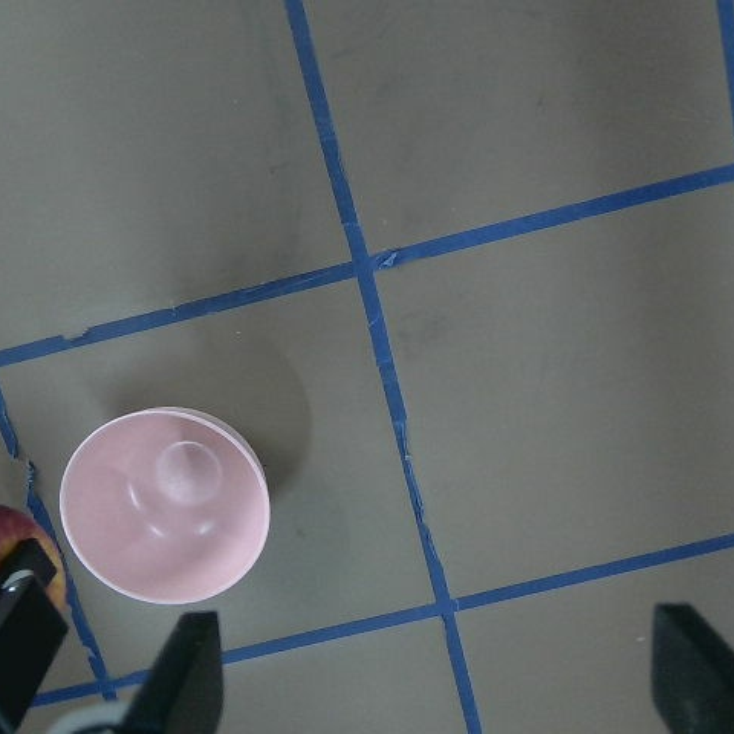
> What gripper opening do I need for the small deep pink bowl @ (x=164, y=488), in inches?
4.7in
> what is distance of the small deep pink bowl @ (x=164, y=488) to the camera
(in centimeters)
46.3cm
